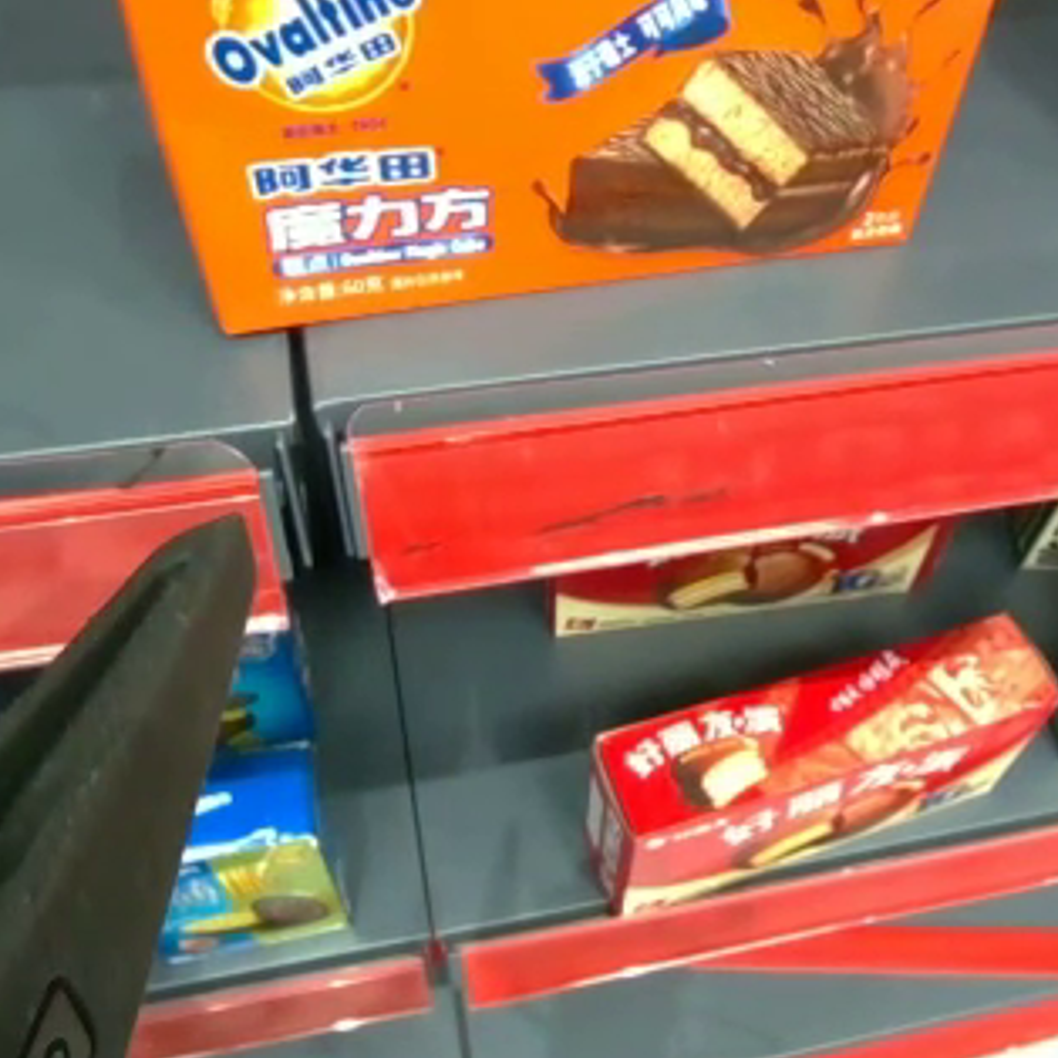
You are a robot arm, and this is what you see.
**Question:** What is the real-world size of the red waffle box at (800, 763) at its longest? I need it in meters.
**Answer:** 0.255 meters

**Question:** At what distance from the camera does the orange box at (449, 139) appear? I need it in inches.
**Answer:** 9.0 inches

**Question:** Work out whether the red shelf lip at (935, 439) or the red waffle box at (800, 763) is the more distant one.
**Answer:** the red waffle box

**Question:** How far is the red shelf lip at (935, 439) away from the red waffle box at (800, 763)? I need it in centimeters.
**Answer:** 29.1 centimeters

